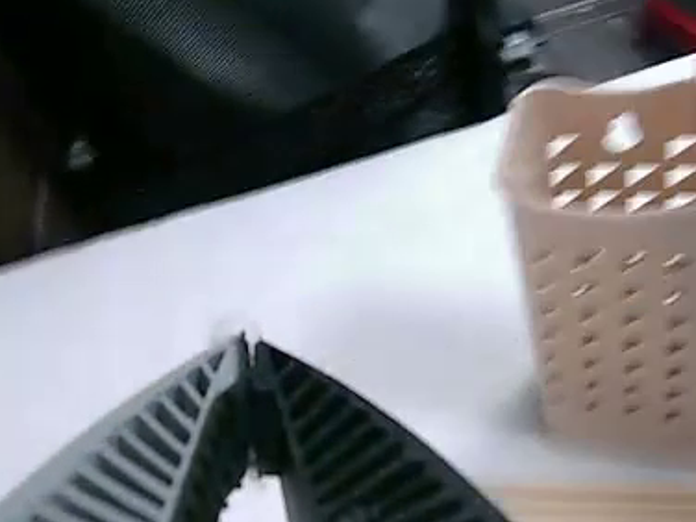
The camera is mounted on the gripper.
Which one is more in the foreground, the spot at pixel 65,428 or the spot at pixel 321,519?
Answer: The spot at pixel 321,519
Which one is more in the foreground, the spot at pixel 484,237 or the spot at pixel 646,515?
Answer: The spot at pixel 646,515
Which one is more in the foreground, the spot at pixel 143,511 or the spot at pixel 589,36?
Answer: The spot at pixel 143,511
Under 100 cm from the camera, the spot at pixel 236,317? Reply YES or NO.
Answer: YES
The spot at pixel 646,515 is how far from the spot at pixel 321,519?
Answer: Roughly 30.1 cm
Distance from the spot at pixel 236,317 to the spot at pixel 589,36?
Answer: Roughly 142.4 cm
How far is it from the spot at pixel 484,237 over to the spot at pixel 143,511?
Answer: Roughly 39.2 cm
